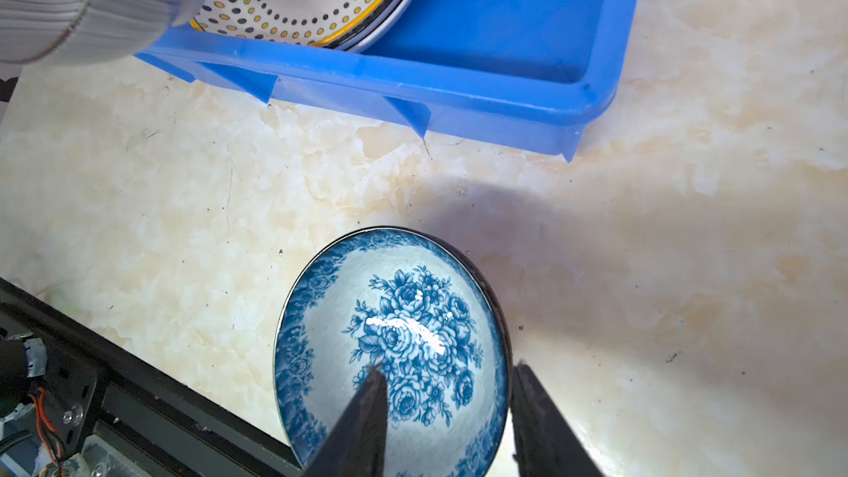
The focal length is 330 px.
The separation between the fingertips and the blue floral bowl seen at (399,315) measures 9.3 centimeters.
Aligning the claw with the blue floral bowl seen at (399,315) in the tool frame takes 2.5 centimeters left and 5.0 centimeters down.
